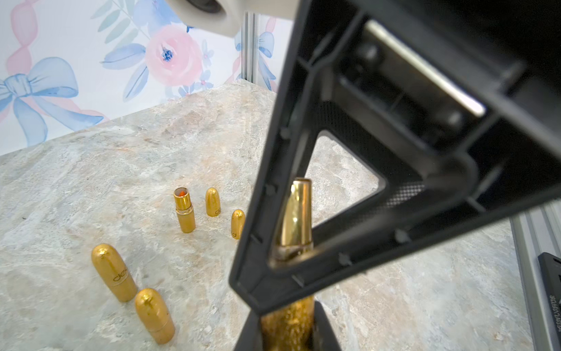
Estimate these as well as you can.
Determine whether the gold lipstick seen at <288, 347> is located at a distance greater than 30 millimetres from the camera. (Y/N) Y
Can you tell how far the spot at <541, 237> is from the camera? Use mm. The camera is separated from the spot at <541, 237> by 360 millimetres.
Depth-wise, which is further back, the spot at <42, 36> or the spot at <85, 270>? Given the spot at <42, 36> and the spot at <85, 270>, the farther one from the lens is the spot at <42, 36>.
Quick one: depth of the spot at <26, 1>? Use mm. The spot at <26, 1> sits 340 millimetres from the camera.
